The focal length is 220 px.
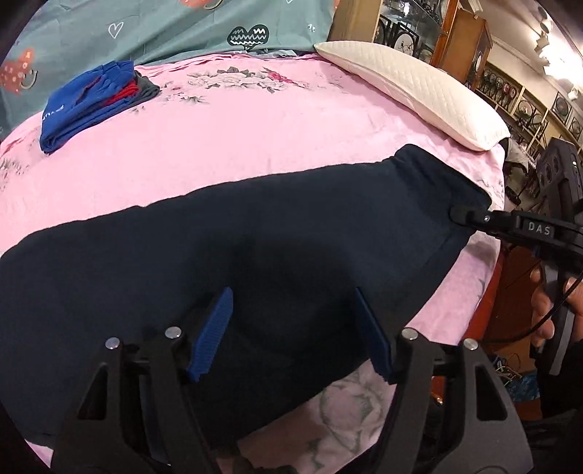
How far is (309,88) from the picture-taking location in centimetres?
46.2

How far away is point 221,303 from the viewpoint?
0.096 metres

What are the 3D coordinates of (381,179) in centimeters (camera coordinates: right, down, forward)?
(8.1, -4.7, 18.7)

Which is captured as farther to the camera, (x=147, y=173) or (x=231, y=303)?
(x=147, y=173)

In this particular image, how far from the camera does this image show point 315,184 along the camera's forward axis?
16.6 cm

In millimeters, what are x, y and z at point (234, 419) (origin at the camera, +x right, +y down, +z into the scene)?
(-26, 85, 74)

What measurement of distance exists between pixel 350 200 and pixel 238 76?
448 millimetres

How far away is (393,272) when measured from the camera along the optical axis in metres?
0.137

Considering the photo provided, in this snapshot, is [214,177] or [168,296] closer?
[168,296]

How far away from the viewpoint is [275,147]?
247 millimetres

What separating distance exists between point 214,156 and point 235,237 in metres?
0.133

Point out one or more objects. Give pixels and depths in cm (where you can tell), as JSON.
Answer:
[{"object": "teal heart-print sheet", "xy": [190, 32]}, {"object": "pink floral bedspread", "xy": [254, 131], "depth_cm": 26.5}, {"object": "cream quilted pillow", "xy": [418, 91], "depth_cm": 43.3}]

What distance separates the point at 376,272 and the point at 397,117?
1.611 feet

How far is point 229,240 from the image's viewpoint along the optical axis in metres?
0.127

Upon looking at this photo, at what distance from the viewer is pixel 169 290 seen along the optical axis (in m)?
0.107

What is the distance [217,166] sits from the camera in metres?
0.210

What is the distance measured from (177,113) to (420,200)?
346 millimetres

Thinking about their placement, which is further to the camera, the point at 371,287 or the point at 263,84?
the point at 263,84
